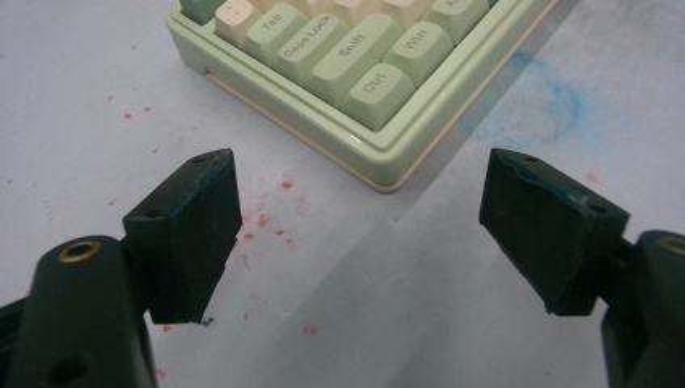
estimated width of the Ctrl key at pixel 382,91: 22 mm
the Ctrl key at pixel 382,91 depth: 119 mm
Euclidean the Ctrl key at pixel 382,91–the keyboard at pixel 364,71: 16 mm
